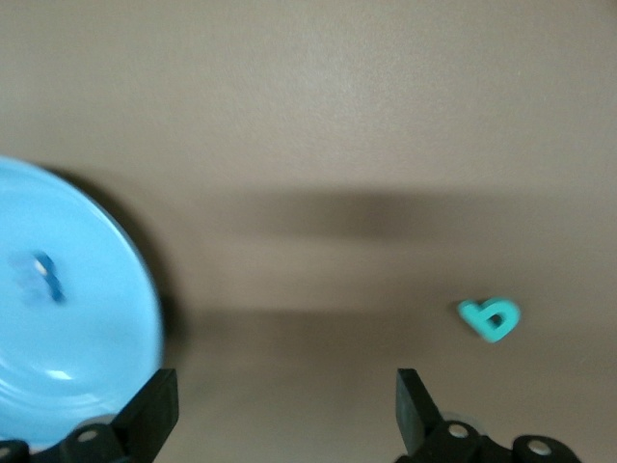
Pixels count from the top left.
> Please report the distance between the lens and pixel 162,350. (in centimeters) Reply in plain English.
The estimated depth of pixel 162,350 from the camera is 26.2 centimeters.
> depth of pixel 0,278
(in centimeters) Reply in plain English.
Along the camera's viewing axis, pixel 0,278 is 25.5 centimeters out.
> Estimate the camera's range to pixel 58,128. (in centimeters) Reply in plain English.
Pixel 58,128 is at a depth of 23.4 centimeters.
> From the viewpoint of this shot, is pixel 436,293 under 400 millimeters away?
yes
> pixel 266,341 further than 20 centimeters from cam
yes
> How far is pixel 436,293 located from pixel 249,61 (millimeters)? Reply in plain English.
distance from pixel 436,293 to pixel 249,61 is roughly 180 millimeters
